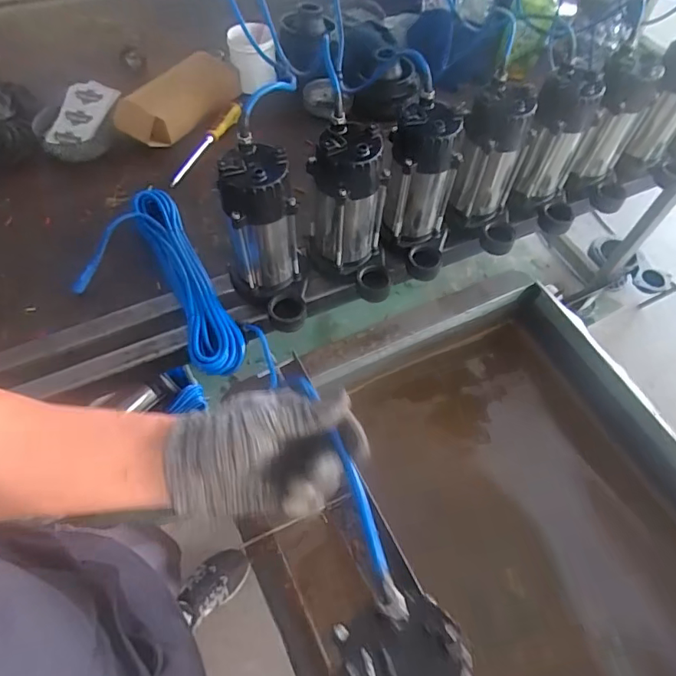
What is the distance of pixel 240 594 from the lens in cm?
131.2

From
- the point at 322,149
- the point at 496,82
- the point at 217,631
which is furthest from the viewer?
the point at 217,631

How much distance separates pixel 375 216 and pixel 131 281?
387 millimetres

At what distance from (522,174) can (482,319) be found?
262 millimetres

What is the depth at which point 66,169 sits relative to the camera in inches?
34.24

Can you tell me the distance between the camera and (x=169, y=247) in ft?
2.539

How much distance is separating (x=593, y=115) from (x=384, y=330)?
0.459m

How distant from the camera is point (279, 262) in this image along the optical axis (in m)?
0.760

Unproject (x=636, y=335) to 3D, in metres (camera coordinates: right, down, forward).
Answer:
(1.054, -0.010, 1.725)

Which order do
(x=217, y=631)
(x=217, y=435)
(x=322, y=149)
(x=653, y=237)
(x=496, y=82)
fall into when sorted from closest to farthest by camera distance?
(x=217, y=435), (x=322, y=149), (x=496, y=82), (x=217, y=631), (x=653, y=237)

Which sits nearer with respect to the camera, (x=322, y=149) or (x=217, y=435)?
(x=217, y=435)

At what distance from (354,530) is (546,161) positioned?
25.90 inches

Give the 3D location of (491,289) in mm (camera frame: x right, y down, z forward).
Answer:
(254, -81, 808)

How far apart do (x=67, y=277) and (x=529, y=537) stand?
0.833 metres

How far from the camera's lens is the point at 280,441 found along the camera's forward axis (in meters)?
0.357

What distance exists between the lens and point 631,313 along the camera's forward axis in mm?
1717

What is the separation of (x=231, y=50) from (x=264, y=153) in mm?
506

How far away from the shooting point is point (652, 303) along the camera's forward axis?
167.5cm

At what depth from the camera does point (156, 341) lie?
71.8 centimetres

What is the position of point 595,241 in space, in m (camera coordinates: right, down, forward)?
(0.909, -0.343, 1.721)

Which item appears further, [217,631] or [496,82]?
[217,631]

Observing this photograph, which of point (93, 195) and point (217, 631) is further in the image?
point (217, 631)

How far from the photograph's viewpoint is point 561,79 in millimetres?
717
